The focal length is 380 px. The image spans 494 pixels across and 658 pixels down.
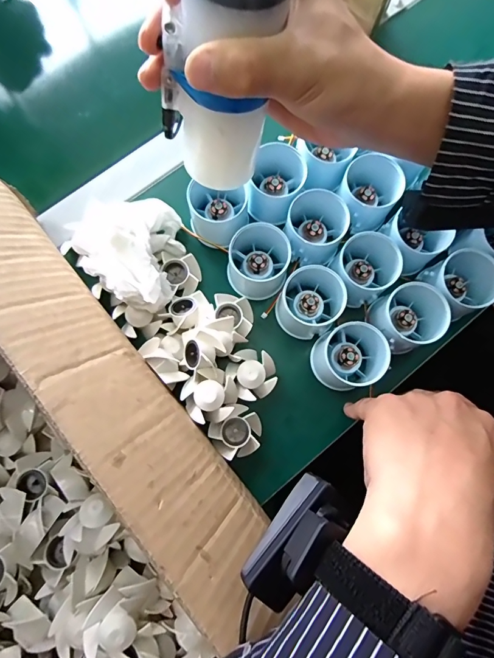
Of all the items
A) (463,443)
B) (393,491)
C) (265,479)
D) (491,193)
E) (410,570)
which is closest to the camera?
(410,570)

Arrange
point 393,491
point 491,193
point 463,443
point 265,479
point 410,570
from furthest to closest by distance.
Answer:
point 265,479 → point 491,193 → point 463,443 → point 393,491 → point 410,570

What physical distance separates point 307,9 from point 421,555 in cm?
27.4

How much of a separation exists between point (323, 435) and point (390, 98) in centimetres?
25.2

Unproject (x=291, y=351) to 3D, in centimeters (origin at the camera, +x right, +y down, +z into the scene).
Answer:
(4.1, 2.1, 34.7)

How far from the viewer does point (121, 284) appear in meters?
0.295

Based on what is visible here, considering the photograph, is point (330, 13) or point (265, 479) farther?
point (265, 479)

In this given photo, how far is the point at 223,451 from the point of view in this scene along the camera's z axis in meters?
0.315

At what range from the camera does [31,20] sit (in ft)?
1.874

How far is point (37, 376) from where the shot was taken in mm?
221

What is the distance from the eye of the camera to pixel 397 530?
17.6 cm

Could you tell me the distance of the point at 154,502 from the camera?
220mm

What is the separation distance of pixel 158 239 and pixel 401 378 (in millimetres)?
251

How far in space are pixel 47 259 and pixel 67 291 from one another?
0.102 feet

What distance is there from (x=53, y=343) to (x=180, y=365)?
4.12 inches

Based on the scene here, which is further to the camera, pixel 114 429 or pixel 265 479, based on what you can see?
pixel 265 479

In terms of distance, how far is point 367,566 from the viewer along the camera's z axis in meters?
0.176

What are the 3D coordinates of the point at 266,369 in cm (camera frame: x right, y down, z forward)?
(1.7, 3.5, 32.9)

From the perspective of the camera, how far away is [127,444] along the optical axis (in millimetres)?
231

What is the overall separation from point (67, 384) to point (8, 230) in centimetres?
13.3

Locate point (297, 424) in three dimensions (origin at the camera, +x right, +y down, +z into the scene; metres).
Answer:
(0.044, 0.084, 0.332)

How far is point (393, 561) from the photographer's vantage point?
17.1cm
